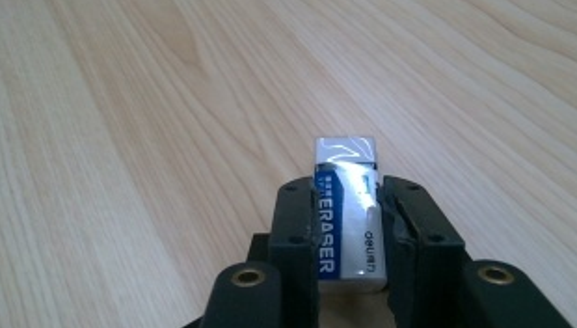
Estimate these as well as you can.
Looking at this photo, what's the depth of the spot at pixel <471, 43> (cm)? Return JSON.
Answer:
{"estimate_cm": 14.9}
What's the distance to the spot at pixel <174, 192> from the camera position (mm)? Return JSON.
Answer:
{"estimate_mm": 127}
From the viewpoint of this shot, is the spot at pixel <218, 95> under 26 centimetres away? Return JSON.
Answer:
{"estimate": true}
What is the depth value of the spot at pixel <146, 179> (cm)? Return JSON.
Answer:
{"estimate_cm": 13.0}
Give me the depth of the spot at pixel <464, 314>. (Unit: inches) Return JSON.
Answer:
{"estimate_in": 2.5}
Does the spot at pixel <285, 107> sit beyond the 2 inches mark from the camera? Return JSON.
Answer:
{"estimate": true}
